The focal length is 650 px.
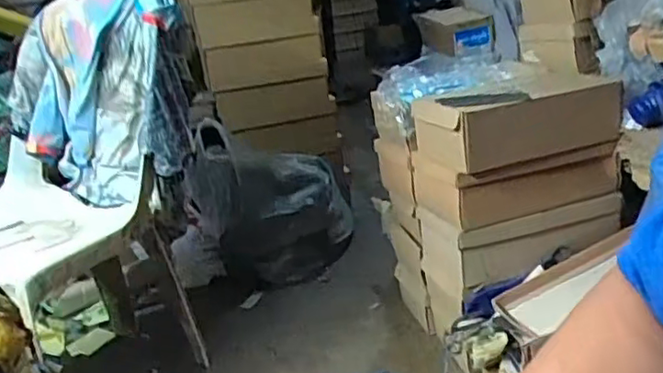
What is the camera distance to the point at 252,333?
1.40 m

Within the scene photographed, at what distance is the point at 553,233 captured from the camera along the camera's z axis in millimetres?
1114

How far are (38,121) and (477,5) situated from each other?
1.59 meters

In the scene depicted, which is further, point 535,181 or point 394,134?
point 394,134

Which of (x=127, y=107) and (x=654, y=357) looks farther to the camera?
(x=127, y=107)

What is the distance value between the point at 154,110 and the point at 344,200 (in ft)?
2.63

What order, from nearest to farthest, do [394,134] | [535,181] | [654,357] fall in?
[654,357] → [535,181] → [394,134]

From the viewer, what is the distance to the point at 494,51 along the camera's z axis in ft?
7.20

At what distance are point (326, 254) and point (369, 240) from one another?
0.14 m

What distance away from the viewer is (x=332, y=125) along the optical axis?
2025 mm

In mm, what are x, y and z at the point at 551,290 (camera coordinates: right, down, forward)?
(370, 175, 1087)

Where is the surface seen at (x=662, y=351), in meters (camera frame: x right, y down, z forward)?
(0.151, 0.075, 0.295)

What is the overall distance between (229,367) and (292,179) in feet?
1.79

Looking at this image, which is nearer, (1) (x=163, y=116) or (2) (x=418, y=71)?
(1) (x=163, y=116)

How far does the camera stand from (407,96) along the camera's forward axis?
1.22 m

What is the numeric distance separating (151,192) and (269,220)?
482 millimetres

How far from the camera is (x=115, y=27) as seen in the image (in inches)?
46.25

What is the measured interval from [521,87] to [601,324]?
0.86 meters

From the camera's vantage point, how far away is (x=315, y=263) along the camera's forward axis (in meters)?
1.64

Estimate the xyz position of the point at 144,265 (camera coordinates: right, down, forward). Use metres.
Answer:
(-0.458, 0.192, 1.583)

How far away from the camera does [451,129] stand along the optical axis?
1.01 meters

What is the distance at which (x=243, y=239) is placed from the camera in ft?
5.13

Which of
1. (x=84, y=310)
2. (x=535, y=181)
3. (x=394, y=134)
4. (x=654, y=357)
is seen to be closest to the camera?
(x=654, y=357)
